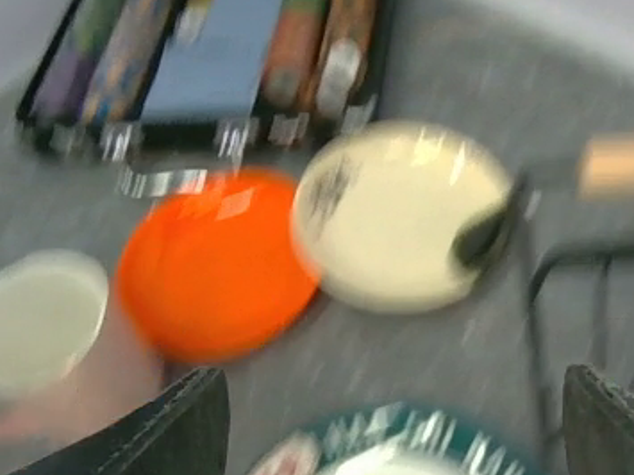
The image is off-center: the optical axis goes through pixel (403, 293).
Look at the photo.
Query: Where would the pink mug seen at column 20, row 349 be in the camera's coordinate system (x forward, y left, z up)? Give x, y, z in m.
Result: [0.444, 0.221, -0.032]
